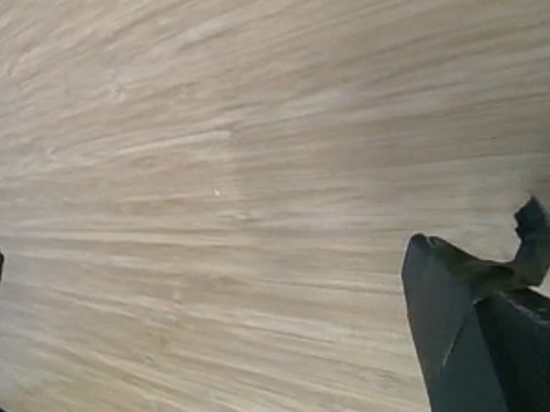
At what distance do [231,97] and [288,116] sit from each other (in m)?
0.025

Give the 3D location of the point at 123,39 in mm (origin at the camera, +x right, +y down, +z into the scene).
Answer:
(-56, -62, 258)

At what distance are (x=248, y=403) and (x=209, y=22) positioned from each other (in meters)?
0.132

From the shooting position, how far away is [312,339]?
0.725 ft

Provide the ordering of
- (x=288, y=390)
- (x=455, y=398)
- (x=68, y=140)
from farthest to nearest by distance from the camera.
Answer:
(x=68, y=140)
(x=288, y=390)
(x=455, y=398)

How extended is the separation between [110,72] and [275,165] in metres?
0.095

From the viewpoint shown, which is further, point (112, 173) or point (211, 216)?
point (112, 173)

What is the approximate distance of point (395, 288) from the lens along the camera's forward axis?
19.0cm

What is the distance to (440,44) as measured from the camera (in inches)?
6.32

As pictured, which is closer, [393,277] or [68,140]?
[393,277]

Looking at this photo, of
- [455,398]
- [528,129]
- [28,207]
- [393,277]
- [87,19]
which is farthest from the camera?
[28,207]

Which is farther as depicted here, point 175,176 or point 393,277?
point 175,176

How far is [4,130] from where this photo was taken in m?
0.369

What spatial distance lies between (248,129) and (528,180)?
0.294 ft

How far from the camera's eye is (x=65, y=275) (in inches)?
13.98

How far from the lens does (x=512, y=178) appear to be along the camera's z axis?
15.7 cm

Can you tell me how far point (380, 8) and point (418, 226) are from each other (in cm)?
5.3

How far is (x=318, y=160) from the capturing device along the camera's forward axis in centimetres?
19.9

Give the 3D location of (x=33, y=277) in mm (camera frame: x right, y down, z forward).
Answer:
(-133, 39, 388)

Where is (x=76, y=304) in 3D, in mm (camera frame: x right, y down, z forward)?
(-99, 49, 352)

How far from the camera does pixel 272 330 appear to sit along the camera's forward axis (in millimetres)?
235

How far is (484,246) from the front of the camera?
16.7cm
